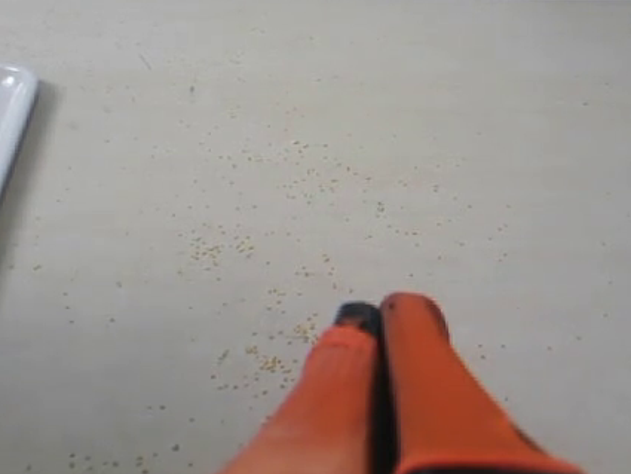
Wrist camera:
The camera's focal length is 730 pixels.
In terms of distance to the camera, between point (70, 94) and point (207, 415) the larger belongs to point (70, 94).
Between point (328, 48) and point (164, 355), the one lying at greater depth is point (328, 48).
Point (609, 366) has a depth from the camera of 0.328 m.
The picture puts point (110, 440) at a depth of 0.294 m.
Going straight from point (609, 366) to point (193, 23) covers 0.400 m.
From the lens, point (193, 23) is about 0.568 m away.
From point (207, 415) to point (328, 48) it is 0.322 m.
